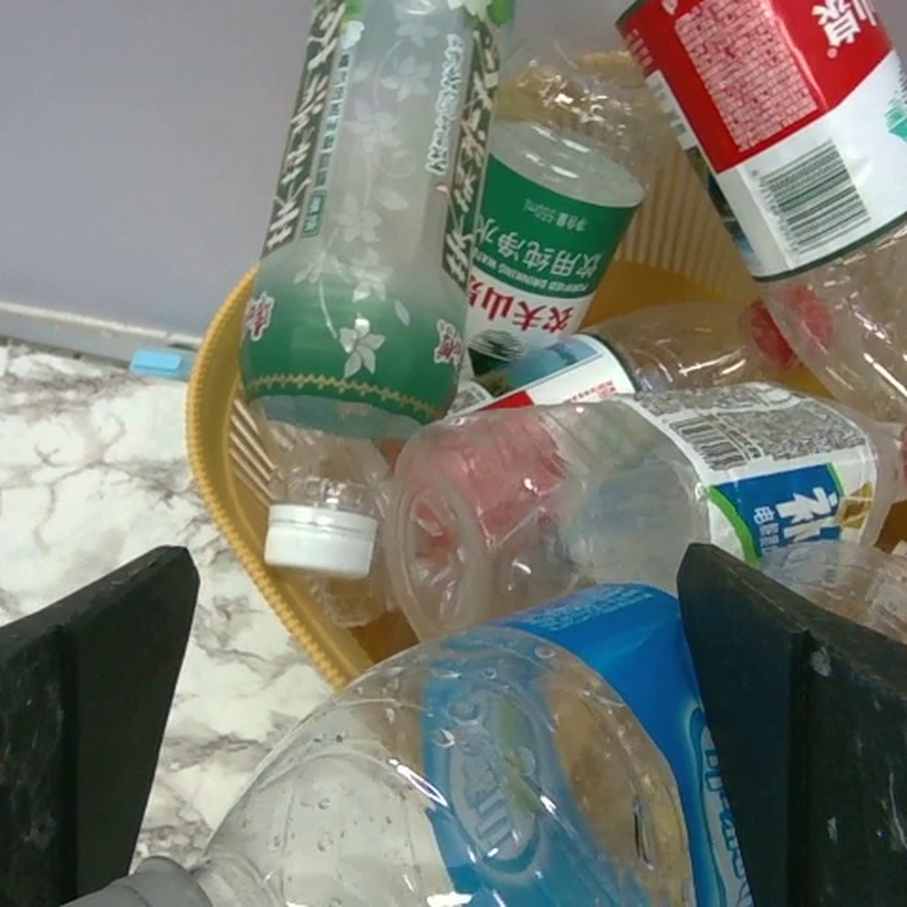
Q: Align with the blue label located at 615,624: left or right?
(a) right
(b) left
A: (a)
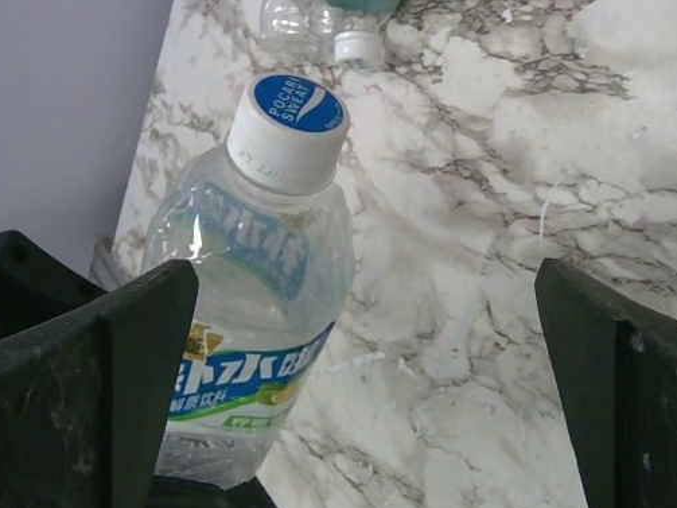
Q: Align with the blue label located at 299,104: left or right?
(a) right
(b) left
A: (b)
